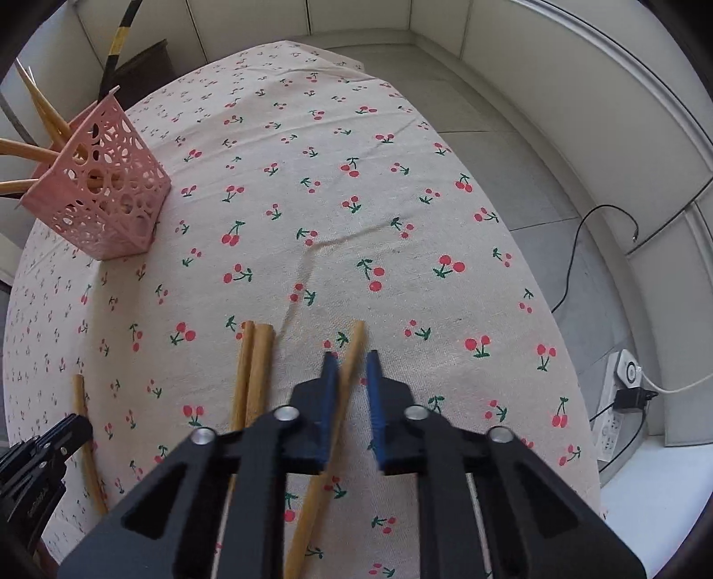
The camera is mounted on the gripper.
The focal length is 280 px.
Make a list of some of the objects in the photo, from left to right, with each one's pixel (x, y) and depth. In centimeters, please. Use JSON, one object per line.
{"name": "wooden stick", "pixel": [237, 420], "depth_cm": 11.3}
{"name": "wooden stick", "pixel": [261, 359], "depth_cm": 12.4}

